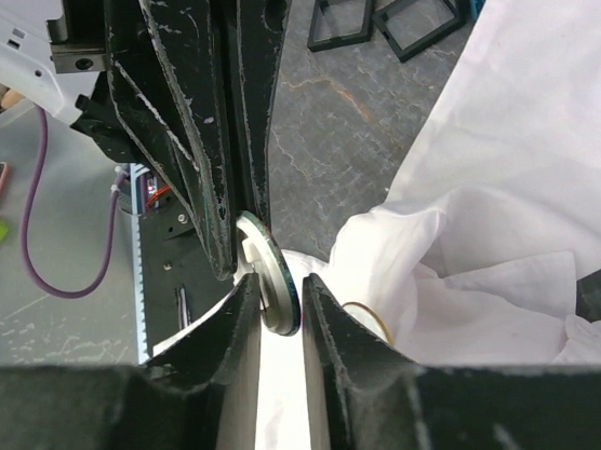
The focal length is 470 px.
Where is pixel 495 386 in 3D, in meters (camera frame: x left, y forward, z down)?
(-0.014, 0.034, 0.012)

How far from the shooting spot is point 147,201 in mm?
543

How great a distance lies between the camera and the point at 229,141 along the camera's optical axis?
0.140 m

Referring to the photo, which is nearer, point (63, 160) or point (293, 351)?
point (293, 351)

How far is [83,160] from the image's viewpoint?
2.077 ft

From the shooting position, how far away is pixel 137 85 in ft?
0.499

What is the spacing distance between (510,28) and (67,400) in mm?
472

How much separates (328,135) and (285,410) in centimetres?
26.1

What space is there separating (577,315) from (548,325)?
0.057 meters

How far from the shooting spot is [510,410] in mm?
32

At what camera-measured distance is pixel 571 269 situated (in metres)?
0.309

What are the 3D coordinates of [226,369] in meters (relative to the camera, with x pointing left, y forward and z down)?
(0.012, 0.074, 0.023)

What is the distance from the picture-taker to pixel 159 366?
0.245ft

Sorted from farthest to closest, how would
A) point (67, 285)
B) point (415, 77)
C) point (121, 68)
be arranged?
1. point (67, 285)
2. point (415, 77)
3. point (121, 68)

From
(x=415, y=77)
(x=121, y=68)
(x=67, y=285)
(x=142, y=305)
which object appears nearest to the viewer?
(x=121, y=68)

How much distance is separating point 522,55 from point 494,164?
0.103m

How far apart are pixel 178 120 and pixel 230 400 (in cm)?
11.2

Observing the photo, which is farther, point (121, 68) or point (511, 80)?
point (511, 80)

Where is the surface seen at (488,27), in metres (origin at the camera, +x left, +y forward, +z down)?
(-0.166, 0.419, -0.176)

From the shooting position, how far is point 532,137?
378 mm

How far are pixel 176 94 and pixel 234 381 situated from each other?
0.087m

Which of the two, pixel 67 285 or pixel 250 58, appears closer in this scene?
pixel 250 58

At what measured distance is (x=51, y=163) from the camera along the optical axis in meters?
0.668
